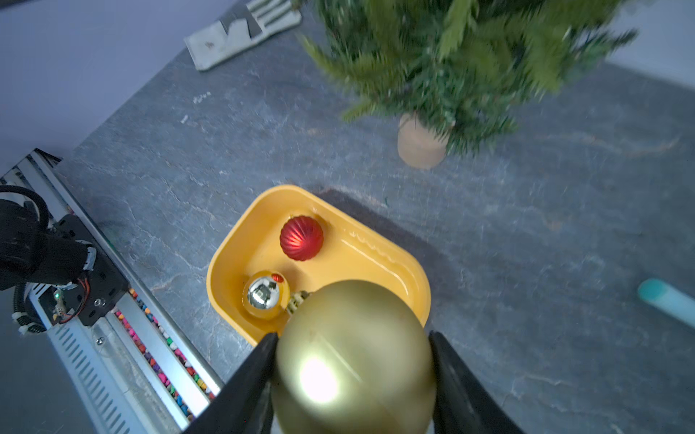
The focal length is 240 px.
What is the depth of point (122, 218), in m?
0.420
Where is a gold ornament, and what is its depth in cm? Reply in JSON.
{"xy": [353, 380], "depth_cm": 6.6}
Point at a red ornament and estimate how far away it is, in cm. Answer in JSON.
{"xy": [302, 232], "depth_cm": 30.9}
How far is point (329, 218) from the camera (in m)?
0.324
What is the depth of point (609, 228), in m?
0.314
